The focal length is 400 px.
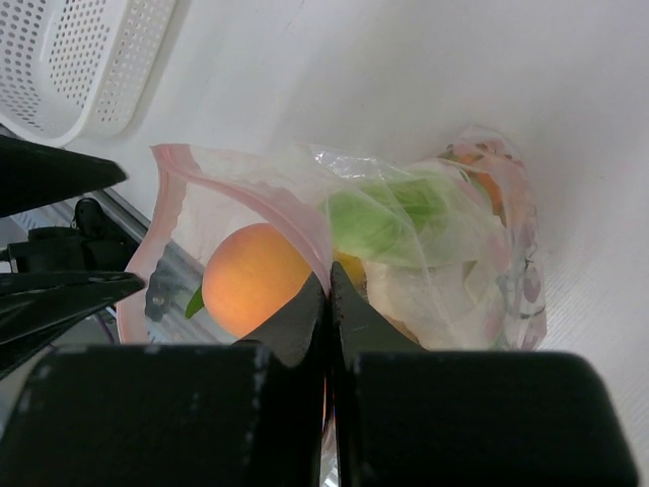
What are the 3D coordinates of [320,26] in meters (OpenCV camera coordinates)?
(-0.009, -0.236, 0.424)

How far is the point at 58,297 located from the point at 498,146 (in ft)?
1.166

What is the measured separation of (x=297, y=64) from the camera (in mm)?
438

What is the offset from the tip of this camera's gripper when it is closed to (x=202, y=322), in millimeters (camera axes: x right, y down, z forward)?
(-164, 82, 365)

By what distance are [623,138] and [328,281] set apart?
0.348 meters

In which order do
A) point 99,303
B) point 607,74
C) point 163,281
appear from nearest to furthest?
point 99,303
point 607,74
point 163,281

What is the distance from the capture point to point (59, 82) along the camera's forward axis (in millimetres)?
560

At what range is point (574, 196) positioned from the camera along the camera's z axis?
0.357 metres

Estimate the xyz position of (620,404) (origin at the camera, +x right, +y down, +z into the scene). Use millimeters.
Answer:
(266, 145, 359)

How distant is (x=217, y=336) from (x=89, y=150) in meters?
0.323

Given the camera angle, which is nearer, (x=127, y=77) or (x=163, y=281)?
(x=127, y=77)

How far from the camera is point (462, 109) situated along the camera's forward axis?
0.383 metres

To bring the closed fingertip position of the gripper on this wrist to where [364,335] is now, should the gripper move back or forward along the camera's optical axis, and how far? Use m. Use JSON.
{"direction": "back", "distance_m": 0.065}

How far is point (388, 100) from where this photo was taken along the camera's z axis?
0.407 meters

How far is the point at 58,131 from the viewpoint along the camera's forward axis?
0.492 metres

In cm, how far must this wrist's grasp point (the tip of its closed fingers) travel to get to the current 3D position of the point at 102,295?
9.5

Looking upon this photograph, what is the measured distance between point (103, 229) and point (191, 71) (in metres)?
0.248

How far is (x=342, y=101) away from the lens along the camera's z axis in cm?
42.4

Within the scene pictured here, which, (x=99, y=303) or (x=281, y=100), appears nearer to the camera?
(x=99, y=303)

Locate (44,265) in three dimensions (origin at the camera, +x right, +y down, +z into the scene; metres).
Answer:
(-0.302, 0.021, 0.416)

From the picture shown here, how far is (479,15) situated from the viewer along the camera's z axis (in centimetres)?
37.1

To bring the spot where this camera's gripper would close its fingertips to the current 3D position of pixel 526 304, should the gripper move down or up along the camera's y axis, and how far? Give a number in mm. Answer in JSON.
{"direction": "down", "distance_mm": 37}

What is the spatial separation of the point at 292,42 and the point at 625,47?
315mm

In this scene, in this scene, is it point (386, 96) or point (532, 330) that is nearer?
point (532, 330)

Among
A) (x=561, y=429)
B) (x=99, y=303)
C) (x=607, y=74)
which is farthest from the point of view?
(x=607, y=74)

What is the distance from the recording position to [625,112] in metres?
0.338

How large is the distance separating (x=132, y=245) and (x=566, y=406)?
22.71 inches
